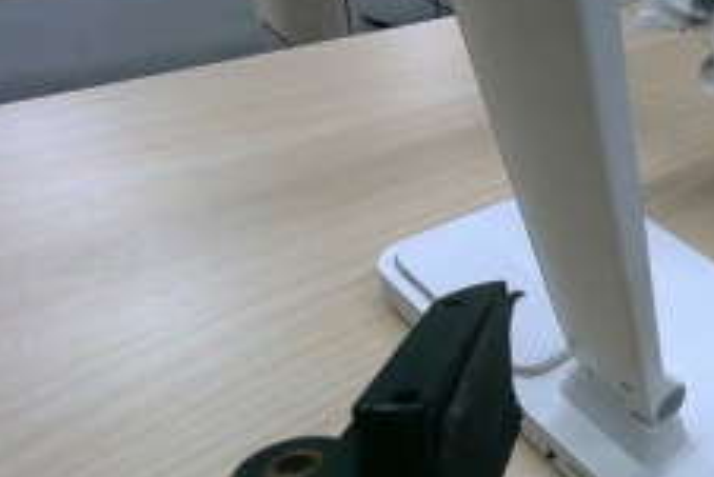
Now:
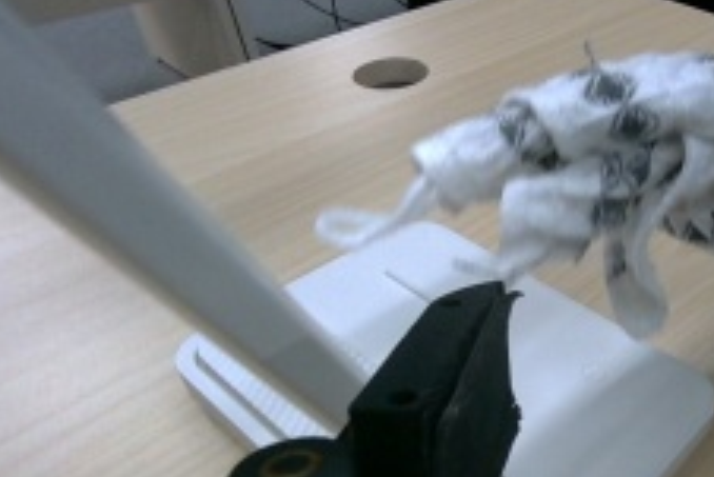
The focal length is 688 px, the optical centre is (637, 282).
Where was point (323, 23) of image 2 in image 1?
[421, 8]
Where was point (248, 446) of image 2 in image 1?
hidden
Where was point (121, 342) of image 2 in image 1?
[318, 247]
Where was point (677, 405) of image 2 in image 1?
out of view
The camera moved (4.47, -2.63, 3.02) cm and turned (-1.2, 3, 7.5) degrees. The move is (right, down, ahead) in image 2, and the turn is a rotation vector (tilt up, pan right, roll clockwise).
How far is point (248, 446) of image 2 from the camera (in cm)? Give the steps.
In image 1: hidden, so can't triangulate
Depth by eye ≈ 22.9 cm
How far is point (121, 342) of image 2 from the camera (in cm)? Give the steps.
In image 1: (318, 247)
Lens distortion: small
Corrected for the turn = (318, 247) rotated by (1.2, -3, -7.5) degrees = (270, 277)
Shift in x = 270 - 121 = 149 px
Pixels from centre = 270 - 637 = -367 px
Depth = (focal length * move right - pixels from centre * move ahead) / shift = (688 * 4.47 - (-367) * 3.02) / 149 = (3075.36 - (-1108.34)) / 149 = 4183.7 / 149 = 28.1 cm
